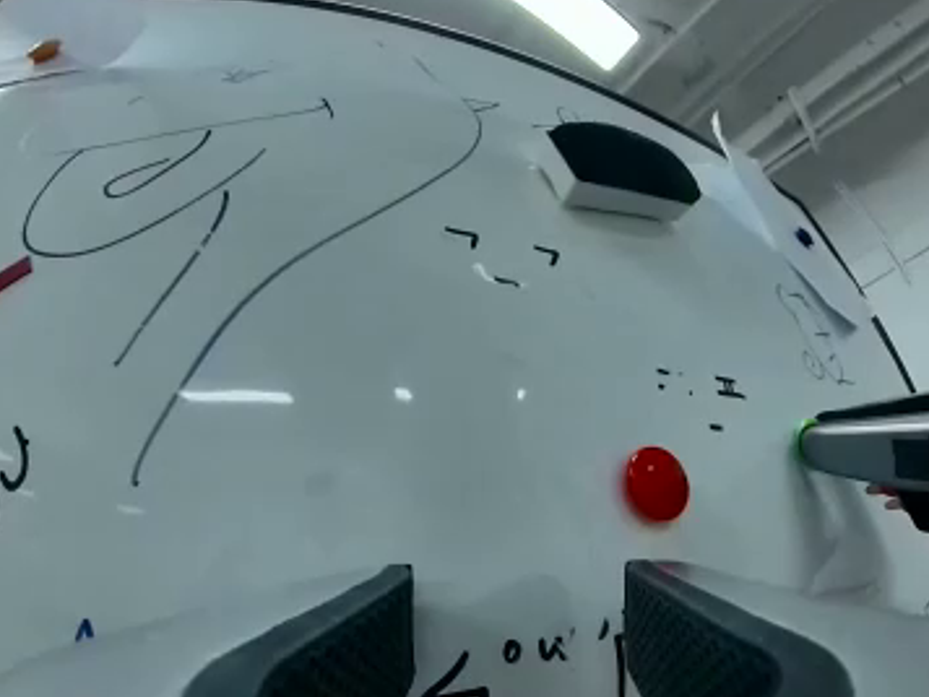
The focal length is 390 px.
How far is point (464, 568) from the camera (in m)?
0.111
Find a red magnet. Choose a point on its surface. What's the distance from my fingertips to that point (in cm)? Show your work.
Where the fingertips would meet: at (545, 555), depth ≈ 11.0 cm
Red magnet: at (654, 482), depth ≈ 14.4 cm
Ahead = object depth − fingertip depth = 14.4 − 11.0 = 3.4 cm
Right of the fingertips ≈ 4.4 cm
Down from the fingertips ≈ -1.2 cm
Total distance = √(ahead² + right² + down²) = √(3.4² + 4.4² + (-1.2)²) = 5.7 cm
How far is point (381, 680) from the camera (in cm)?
7.0
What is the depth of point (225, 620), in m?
0.088
